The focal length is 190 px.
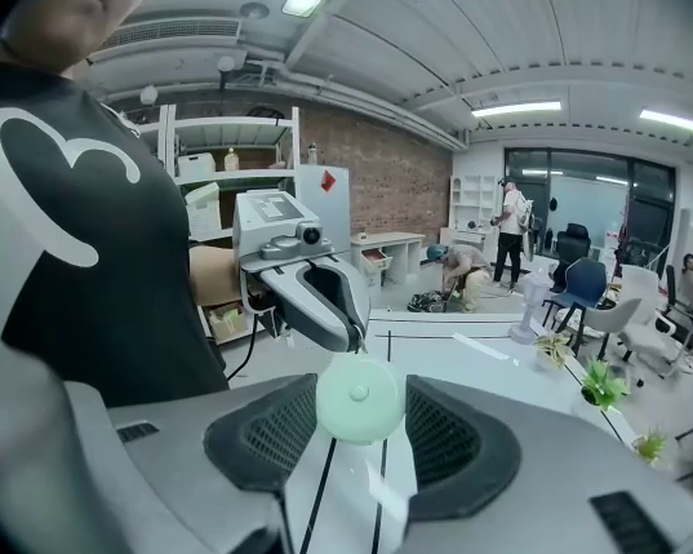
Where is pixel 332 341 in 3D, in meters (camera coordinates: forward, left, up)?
(0.134, 0.010, -0.046)

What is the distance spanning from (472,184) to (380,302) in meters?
3.487

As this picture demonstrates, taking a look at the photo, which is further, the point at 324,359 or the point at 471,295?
the point at 471,295

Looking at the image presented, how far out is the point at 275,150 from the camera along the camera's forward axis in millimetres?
1962

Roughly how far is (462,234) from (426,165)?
5.185 ft

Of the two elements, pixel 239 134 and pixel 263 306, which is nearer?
pixel 263 306

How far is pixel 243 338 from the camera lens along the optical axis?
1.812 m

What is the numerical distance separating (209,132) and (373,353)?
2.011 metres

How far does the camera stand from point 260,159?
191.6 centimetres

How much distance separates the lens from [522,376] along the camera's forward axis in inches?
11.35

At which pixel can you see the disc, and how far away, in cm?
(359,402), 9.8 cm

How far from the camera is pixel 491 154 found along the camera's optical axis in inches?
123.89

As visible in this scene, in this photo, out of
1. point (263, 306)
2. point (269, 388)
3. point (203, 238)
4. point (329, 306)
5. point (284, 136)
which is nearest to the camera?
point (269, 388)

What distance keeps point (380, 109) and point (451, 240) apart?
2.896 meters

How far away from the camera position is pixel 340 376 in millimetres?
109

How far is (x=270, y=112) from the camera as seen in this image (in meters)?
1.309

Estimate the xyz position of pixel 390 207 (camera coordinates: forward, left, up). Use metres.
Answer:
(3.114, -0.727, 1.178)

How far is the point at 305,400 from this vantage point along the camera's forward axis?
0.096 metres
